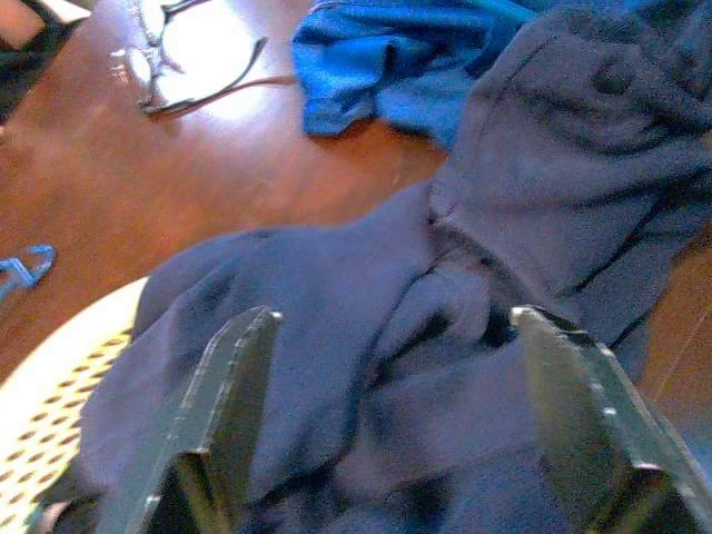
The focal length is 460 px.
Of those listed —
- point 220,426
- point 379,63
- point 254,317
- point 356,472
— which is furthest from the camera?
point 379,63

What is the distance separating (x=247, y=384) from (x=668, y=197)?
242 mm

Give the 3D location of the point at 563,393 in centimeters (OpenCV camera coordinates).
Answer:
(3.9, 2.5, 8.6)

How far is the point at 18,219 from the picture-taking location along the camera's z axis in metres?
0.427

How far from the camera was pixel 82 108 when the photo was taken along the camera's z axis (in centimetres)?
44.9

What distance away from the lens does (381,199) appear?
30.2 cm

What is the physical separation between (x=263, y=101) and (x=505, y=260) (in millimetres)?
250

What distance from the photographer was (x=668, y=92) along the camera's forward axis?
8.14 inches

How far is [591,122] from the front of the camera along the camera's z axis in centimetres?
22.0

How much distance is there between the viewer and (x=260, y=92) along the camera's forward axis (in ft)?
1.240

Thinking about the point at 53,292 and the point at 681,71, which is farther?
the point at 53,292

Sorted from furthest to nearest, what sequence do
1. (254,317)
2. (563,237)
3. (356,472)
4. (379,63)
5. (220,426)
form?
(379,63) > (563,237) > (356,472) > (254,317) > (220,426)

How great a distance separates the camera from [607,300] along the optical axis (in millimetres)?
231

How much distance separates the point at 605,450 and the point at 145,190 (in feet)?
1.292

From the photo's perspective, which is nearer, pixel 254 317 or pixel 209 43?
pixel 254 317

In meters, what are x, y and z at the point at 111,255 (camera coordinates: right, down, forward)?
(-0.207, -0.007, 0.372)

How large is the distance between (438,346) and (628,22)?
6.85 inches

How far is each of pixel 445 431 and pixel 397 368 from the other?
1.19 inches

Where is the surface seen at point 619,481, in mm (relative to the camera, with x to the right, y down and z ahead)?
(39, 33, 68)

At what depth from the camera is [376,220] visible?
0.752ft

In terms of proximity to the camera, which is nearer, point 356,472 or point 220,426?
point 220,426

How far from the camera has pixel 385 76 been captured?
12.60 inches

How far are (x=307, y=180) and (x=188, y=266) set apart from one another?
0.133 metres
